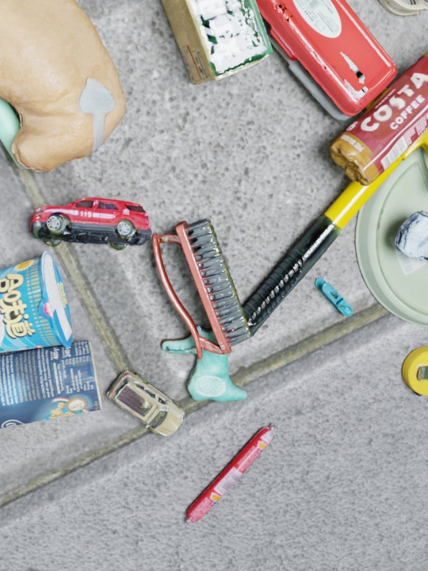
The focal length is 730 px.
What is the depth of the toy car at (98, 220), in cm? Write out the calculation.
Edge pixels: (30, 219), (150, 225)
True size across the view ≈ 12.1 cm
Size in pixels = √((150 - 30)² + (225 - 219)²) = 120 px
Depth = focal length × true size / size in pixels = 730 × 12.1 / 120 = 73.6 cm
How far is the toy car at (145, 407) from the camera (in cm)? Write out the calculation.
Edge pixels: (115, 380), (178, 427)
True size across the view ≈ 8.7 cm
Size in pixels = √((178 - 115)² + (427 - 380)²) = 79 px
Depth = focal length × true size / size in pixels = 730 × 8.7 / 79 = 80.4 cm
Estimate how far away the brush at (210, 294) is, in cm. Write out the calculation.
Edge pixels: (177, 224), (227, 354)
True size across the view ≈ 14.5 cm
Size in pixels = √((227 - 177)² + (354 - 224)²) = 139 px
Depth = focal length × true size / size in pixels = 730 × 14.5 / 139 = 76.2 cm
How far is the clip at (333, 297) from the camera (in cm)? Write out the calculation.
Edge pixels: (316, 278), (351, 315)
True size across the view ≈ 5.7 cm
Size in pixels = √((351 - 316)² + (315 - 278)²) = 51 px
Depth = focal length × true size / size in pixels = 730 × 5.7 / 51 = 81.6 cm
